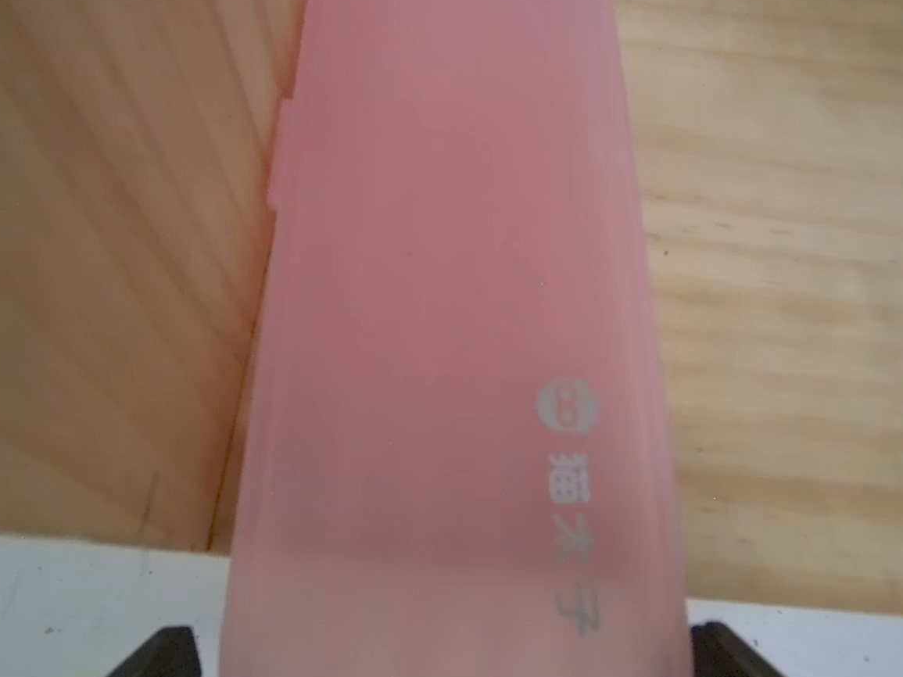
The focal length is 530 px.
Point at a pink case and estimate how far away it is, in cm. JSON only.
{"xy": [458, 645], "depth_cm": 8.0}
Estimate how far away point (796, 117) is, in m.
0.140
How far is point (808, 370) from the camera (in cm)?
11.7
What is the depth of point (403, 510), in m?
0.086
